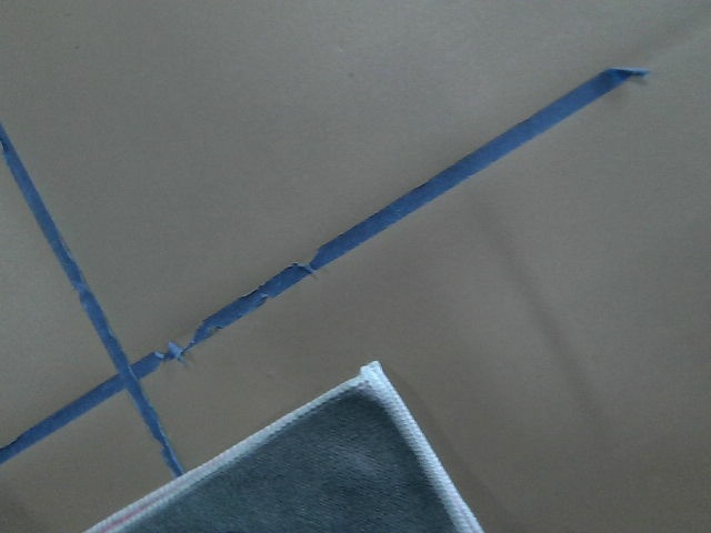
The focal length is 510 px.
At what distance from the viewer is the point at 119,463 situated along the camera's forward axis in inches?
12.31

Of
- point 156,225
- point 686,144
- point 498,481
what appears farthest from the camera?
point 156,225

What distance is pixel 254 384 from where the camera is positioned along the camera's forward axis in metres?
0.29

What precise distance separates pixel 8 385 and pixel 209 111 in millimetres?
219

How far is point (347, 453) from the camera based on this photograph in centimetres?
28.0

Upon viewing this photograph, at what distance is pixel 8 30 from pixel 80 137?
88mm

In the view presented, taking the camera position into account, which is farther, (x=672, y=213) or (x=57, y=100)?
(x=57, y=100)

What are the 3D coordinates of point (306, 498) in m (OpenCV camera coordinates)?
(-0.028, 0.130, 0.285)

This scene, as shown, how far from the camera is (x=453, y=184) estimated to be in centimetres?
26.8

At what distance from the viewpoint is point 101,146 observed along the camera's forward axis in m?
0.31

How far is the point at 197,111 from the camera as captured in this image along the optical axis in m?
0.30

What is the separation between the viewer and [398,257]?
10.81 inches

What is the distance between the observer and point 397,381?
0.906 feet

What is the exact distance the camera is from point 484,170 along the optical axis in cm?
26.4

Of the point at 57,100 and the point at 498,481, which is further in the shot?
the point at 57,100

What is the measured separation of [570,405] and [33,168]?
1.122ft

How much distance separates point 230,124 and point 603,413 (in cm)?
25.1

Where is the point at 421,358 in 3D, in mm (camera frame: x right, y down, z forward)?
(34, 50, 273)

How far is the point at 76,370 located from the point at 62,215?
3.78 inches

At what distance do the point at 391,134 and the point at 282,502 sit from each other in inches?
8.35

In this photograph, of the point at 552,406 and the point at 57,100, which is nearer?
the point at 552,406

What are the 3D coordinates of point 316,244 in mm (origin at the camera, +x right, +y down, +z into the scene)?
(-23, -11, 284)

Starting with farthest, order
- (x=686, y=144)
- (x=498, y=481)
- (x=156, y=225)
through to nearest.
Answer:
(x=156, y=225), (x=498, y=481), (x=686, y=144)
